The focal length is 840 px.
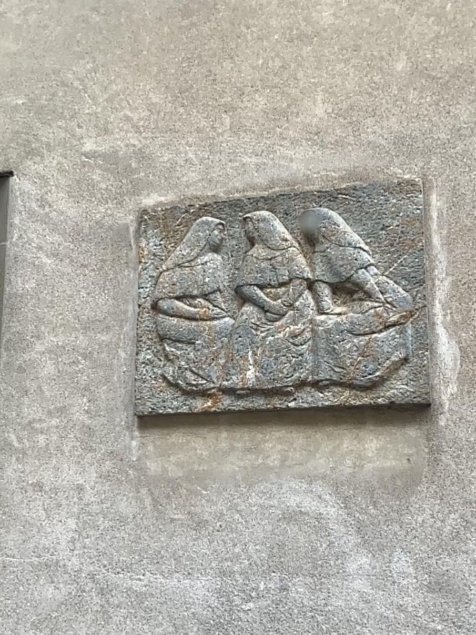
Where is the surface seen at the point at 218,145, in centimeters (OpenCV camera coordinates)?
(-5, -48, 237)

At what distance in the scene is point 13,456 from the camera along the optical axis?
231 centimetres

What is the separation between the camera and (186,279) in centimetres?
226

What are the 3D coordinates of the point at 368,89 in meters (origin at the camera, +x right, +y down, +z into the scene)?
(0.35, -0.61, 2.28)

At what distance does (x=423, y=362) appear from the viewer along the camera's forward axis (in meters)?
2.03

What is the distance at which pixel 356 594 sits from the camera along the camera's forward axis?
1961 mm

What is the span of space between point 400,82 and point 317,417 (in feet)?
3.03

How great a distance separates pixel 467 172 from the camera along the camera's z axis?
2140 mm

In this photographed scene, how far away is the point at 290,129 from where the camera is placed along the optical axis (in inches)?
91.2

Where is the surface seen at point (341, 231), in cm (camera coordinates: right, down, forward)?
(27, -22, 217)

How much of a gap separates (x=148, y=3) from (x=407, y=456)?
154 cm

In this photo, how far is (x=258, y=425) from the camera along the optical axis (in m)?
2.13

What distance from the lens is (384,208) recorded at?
2163mm

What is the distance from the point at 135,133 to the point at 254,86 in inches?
14.4

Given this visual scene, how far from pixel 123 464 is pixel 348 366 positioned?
65 cm

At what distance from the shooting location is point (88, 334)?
233 centimetres

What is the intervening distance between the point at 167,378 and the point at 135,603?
0.58 m

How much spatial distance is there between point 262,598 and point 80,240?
3.63 feet
